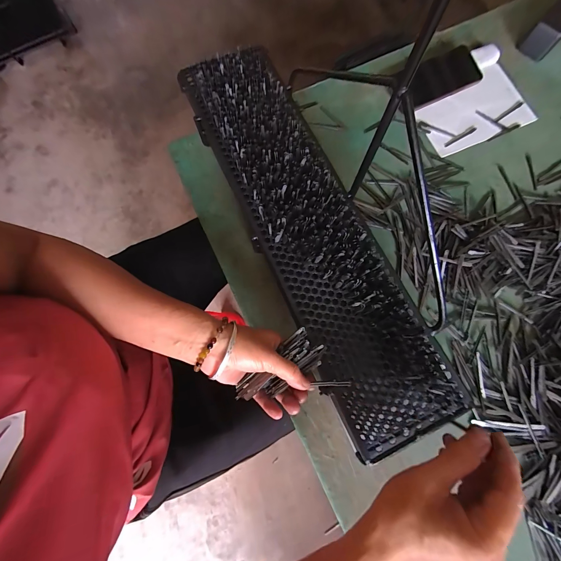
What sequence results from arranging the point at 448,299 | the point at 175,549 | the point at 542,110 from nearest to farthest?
the point at 448,299 < the point at 542,110 < the point at 175,549

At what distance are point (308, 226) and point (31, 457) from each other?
0.32 m

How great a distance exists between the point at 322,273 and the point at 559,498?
1.311 ft

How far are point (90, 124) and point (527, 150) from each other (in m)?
1.56

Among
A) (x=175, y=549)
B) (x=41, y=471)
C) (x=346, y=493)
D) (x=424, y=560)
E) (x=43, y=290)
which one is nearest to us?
(x=41, y=471)

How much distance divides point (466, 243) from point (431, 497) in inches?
13.83

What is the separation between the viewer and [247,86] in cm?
40.5

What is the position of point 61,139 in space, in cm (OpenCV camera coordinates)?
(-98.3, -63.2, 123.2)

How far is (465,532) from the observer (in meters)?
0.19

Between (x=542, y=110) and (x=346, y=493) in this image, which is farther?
(x=542, y=110)

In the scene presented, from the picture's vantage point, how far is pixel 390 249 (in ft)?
1.43

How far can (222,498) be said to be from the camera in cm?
87.9

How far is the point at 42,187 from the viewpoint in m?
1.21

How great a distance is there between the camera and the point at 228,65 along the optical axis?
422mm

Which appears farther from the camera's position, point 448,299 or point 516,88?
point 516,88

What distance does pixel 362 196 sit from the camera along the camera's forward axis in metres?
0.45

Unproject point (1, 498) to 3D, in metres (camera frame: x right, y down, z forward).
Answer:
(-0.163, 0.128, 0.161)

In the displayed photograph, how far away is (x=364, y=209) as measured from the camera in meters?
0.44

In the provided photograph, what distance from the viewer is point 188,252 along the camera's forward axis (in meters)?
0.55

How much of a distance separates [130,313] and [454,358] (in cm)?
42.0

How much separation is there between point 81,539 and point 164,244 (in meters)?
0.43

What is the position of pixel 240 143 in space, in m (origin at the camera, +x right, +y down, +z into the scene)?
(-0.056, -0.192, 0.385)
